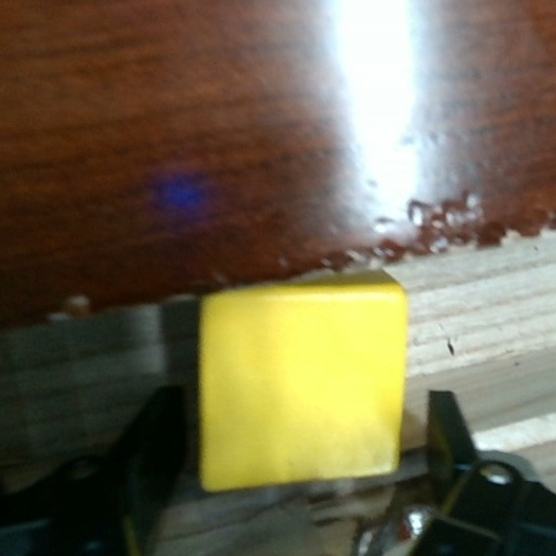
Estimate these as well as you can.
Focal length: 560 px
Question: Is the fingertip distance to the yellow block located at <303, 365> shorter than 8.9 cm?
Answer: Yes

